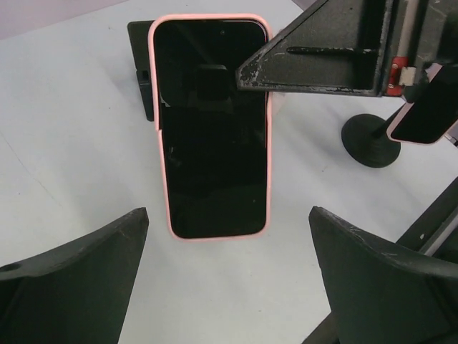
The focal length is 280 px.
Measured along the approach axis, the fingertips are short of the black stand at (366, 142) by 27.9 cm.
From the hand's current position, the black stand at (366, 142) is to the right.
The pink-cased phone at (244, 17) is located 11.6 cm from the end effector's fingertips.
